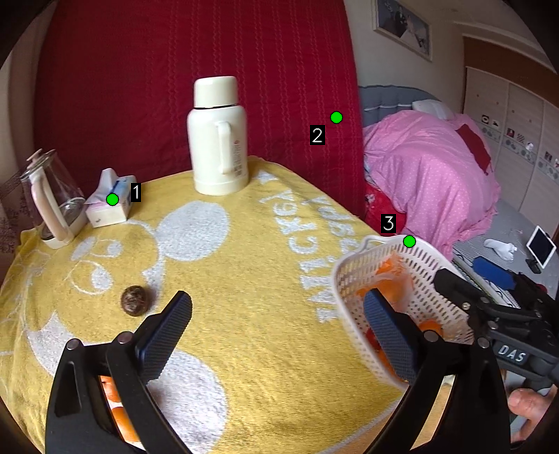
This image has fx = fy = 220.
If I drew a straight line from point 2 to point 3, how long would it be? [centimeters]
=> 100 cm
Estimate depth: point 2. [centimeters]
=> 101 cm
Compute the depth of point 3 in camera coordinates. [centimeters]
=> 24 cm
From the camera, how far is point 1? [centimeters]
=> 33 cm
